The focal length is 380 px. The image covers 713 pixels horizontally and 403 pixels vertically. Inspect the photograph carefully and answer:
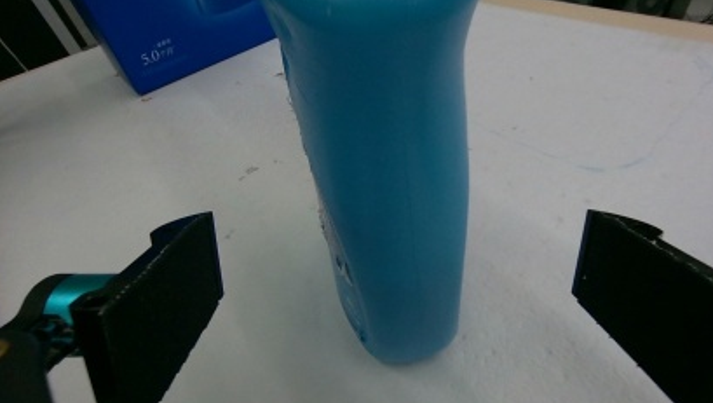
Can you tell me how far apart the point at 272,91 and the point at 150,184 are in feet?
0.451

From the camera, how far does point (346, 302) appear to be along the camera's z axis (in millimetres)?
163

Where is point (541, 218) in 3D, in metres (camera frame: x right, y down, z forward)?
(0.102, 0.010, 0.208)

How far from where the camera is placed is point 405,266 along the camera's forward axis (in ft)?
0.386

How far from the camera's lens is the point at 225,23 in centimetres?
40.1

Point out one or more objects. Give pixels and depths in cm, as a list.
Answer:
- bottle [387, 168]: 9.4 cm

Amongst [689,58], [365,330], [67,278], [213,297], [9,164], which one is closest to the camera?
[67,278]

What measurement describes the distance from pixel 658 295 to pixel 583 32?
0.362m

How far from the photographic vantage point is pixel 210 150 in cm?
29.6

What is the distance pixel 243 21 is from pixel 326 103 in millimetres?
387

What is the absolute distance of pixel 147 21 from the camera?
14.00 inches

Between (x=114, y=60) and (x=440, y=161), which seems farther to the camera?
(x=114, y=60)

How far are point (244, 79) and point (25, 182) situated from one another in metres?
0.203

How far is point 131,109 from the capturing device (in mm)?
367

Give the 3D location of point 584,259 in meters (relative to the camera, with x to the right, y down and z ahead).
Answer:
(0.057, 0.014, 0.094)

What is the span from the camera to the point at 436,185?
10.2 cm

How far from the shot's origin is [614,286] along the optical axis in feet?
0.275

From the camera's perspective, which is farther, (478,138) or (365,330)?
(478,138)
